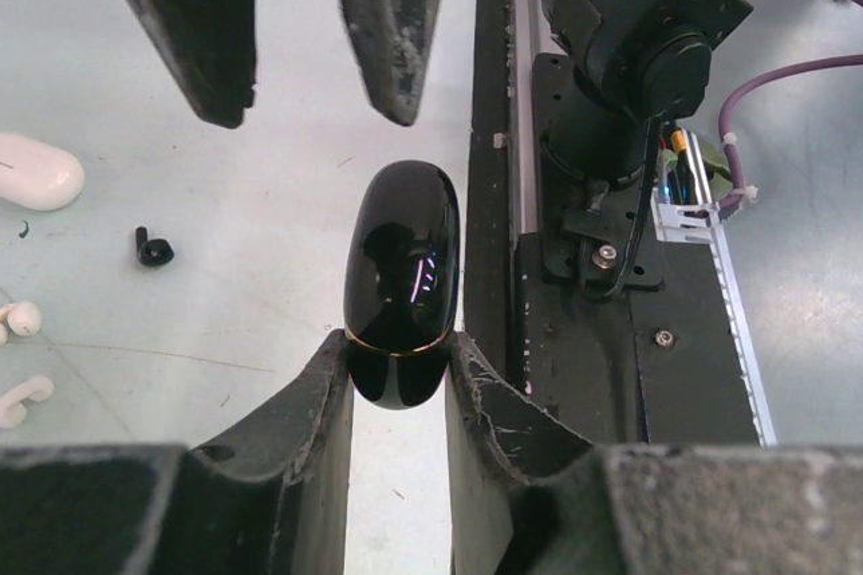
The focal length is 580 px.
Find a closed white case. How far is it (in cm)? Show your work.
Location: (23, 169)
Edges: (12, 203), (34, 140)
Span in pixels = √((34 − 12)² + (203 − 140)²) = 67 px
Actual span ≈ 3.8 cm
Depth = focal length × actual span ÷ span in pixels = 580 × 3.8 ÷ 67 = 32.9 cm
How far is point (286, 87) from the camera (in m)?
0.40
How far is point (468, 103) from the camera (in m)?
0.41
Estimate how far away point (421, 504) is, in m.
0.26
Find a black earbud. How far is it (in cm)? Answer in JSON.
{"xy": [153, 249], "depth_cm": 31.3}
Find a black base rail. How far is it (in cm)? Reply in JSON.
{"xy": [592, 354], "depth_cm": 30.7}
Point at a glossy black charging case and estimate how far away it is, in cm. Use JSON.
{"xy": [402, 266], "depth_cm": 11.4}
